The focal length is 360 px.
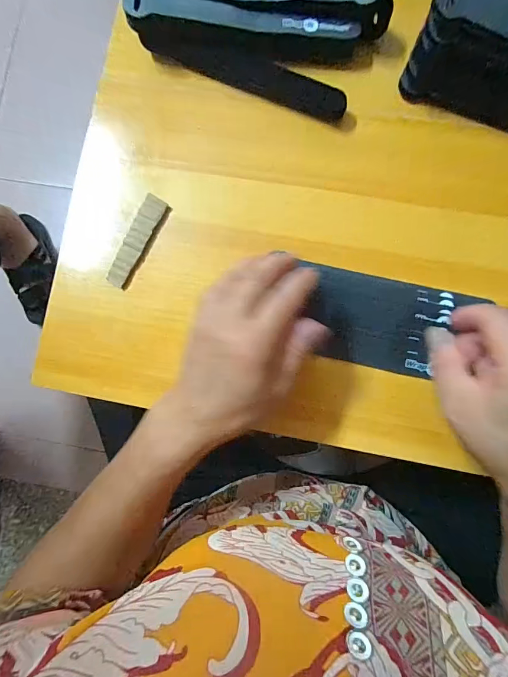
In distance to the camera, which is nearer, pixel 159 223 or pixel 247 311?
pixel 247 311

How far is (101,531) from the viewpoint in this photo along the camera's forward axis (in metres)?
0.242

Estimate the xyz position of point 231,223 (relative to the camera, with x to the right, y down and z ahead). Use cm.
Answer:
(-2.1, -10.6, 32.6)

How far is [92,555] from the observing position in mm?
245

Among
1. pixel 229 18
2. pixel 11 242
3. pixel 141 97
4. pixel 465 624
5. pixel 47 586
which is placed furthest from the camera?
pixel 11 242

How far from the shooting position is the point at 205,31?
0.310 m

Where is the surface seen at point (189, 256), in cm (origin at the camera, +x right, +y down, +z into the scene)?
(-5.8, -7.5, 32.4)

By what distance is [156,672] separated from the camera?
15.8 centimetres

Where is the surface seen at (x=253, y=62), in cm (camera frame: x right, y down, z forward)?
(-0.1, -24.8, 32.0)

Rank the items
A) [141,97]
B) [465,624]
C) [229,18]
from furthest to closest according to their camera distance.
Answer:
1. [141,97]
2. [229,18]
3. [465,624]

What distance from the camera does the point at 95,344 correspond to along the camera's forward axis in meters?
0.325

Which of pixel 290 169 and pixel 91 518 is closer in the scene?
pixel 91 518

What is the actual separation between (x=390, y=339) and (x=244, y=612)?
219 mm

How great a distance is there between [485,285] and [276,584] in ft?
0.988

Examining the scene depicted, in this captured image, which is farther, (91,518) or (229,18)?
(229,18)

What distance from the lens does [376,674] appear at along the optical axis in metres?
0.164

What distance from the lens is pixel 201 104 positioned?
1.107ft

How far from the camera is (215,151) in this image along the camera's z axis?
0.333 m

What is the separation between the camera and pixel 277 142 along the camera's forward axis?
0.327m

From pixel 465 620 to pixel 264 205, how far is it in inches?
12.53

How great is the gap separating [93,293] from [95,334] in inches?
1.43

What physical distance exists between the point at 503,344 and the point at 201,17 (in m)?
0.348

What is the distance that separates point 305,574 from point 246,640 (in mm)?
45
